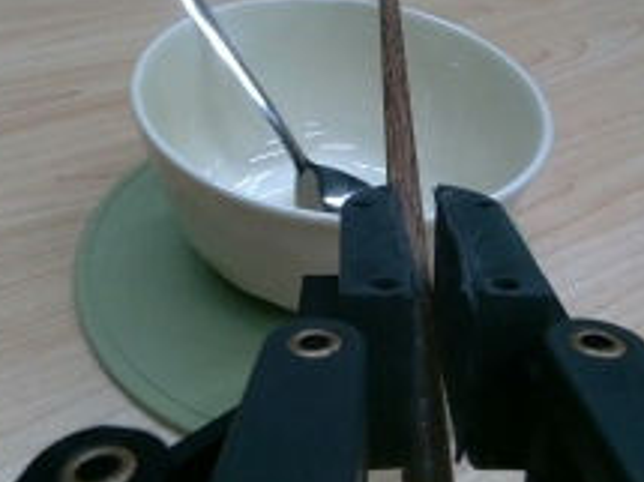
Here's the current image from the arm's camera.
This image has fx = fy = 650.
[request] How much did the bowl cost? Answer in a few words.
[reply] Can't tell from the photo.
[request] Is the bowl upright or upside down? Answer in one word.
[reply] Upright
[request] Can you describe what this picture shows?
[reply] A black gripper holds a thin brown stick in front of a cream bowl with a metal spoon in it, set on a round green mat on a wood-grain table.
[request] Of the two, the spot at (351, 187) and the cream bowl at (345, 124), which one is farther back?
[reply] The cream bowl at (345, 124) is deeper.
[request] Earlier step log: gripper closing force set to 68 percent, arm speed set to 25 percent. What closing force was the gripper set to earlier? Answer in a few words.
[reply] 68 percent
